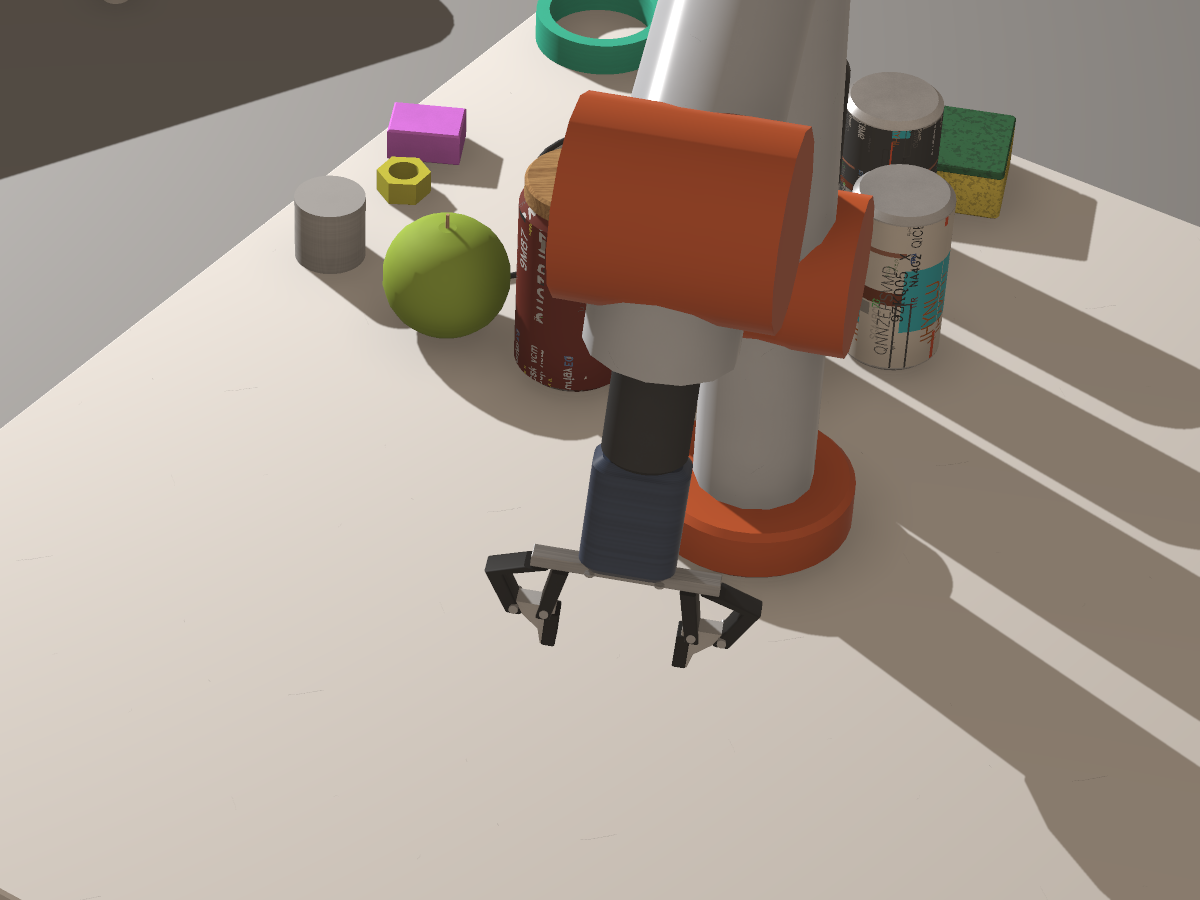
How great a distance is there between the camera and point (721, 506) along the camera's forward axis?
228.8 centimetres

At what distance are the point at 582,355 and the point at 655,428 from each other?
638 mm

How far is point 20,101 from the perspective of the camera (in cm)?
372.6

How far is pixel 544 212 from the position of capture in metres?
2.343

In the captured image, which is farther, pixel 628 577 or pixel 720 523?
pixel 720 523

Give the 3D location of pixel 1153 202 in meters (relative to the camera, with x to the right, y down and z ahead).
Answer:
(0.536, -0.240, 3.670)

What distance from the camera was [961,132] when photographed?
8.538 feet

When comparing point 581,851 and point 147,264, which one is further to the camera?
point 147,264

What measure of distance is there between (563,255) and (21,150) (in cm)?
204.6

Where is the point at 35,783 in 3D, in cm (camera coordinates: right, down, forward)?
(-31.7, 18.7, 213.0)

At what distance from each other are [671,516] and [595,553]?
43 millimetres

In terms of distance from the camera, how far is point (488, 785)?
214.4cm

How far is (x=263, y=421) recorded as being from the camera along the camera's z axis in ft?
7.838

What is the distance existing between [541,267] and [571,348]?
6.1cm

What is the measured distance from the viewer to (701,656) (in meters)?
2.235

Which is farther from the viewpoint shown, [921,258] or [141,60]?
[141,60]

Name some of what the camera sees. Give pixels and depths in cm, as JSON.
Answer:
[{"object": "can", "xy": [904, 266], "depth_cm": 239.8}, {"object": "nut", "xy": [403, 180], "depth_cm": 257.0}]

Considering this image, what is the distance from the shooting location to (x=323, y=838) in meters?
2.106
